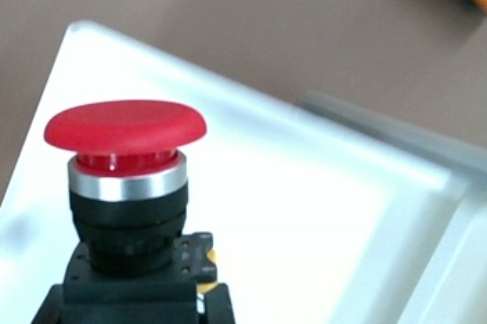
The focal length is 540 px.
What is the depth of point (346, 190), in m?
0.30
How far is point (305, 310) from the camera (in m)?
0.32
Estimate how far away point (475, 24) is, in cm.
43.7
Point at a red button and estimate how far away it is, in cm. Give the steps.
Position in the image: (125, 130)
Edges: (44, 137), (199, 137)
Size in pixels = 199 - 44 = 155 px
Physical size ≈ 3.8 cm
Distance from the camera = focal length × physical size / size in pixels = 540 × 3.8 / 155 = 13.2 cm
